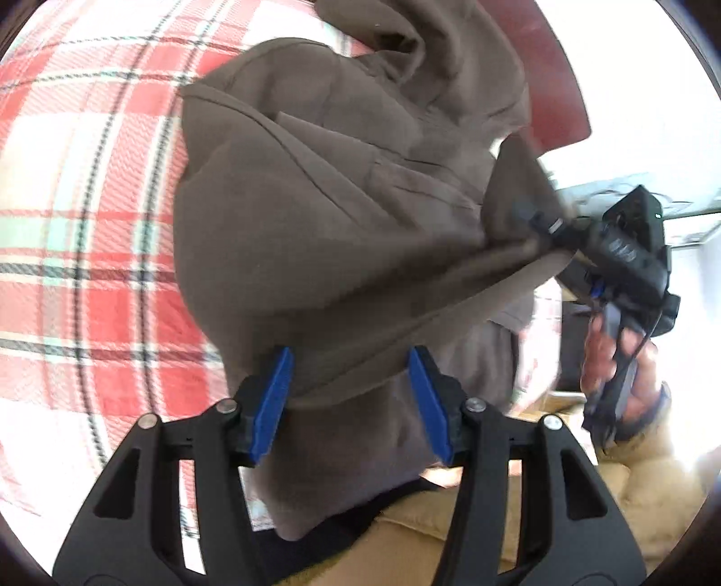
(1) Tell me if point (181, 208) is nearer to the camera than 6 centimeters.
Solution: No
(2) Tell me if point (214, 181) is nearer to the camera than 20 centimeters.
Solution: Yes
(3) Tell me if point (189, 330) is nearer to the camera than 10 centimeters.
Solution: No
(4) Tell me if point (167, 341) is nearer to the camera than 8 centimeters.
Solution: No
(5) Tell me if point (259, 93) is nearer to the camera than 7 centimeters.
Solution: No
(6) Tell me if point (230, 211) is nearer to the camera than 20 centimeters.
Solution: Yes
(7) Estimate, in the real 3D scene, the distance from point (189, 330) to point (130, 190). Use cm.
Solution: 10.5 centimeters
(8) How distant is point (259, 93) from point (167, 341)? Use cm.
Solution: 19.3 centimeters
